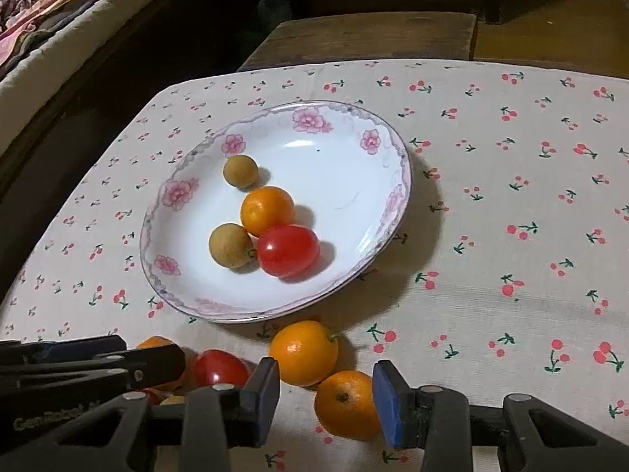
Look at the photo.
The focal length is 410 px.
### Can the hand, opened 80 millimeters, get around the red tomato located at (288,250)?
Yes.

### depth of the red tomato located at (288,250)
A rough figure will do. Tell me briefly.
The camera is 226 millimeters from the red tomato located at (288,250).

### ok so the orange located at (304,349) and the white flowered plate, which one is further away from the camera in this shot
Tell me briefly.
The white flowered plate lies farther out.

